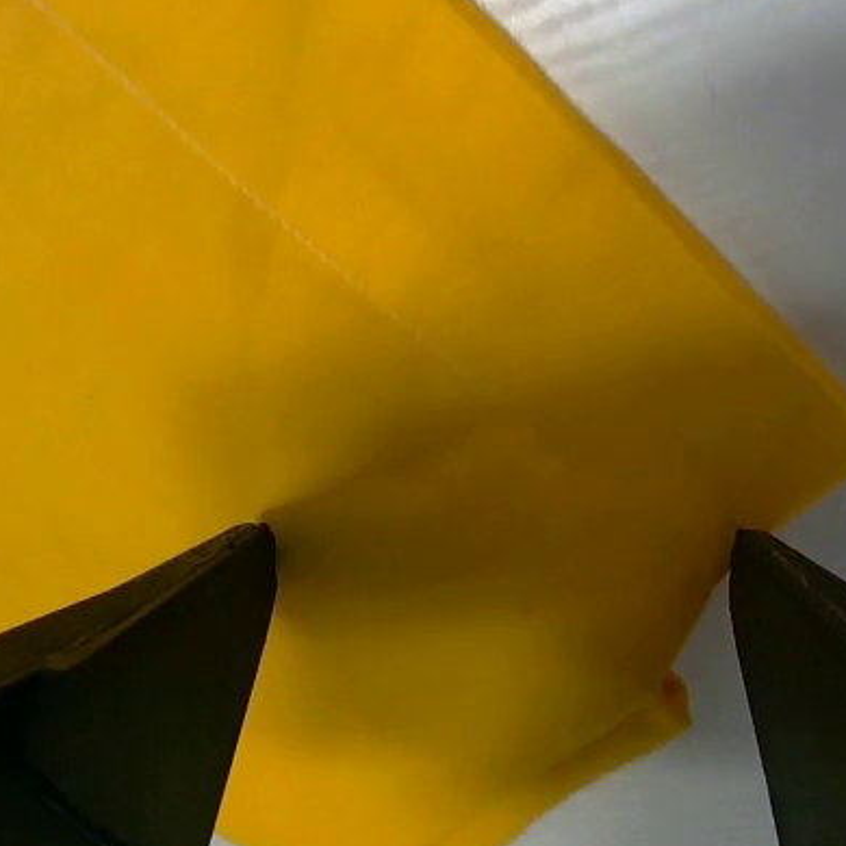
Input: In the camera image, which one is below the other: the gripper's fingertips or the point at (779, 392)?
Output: the gripper's fingertips
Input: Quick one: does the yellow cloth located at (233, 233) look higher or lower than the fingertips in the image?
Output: higher
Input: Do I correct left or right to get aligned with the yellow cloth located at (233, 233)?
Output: left
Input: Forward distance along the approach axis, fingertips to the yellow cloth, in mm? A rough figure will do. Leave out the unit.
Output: 32
